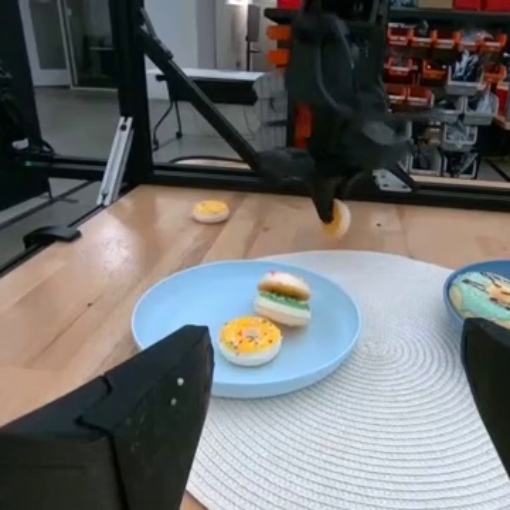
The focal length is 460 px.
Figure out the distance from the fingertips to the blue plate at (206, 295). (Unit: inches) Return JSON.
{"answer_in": 12.9}
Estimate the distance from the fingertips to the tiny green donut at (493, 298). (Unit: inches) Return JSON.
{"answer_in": 12.1}
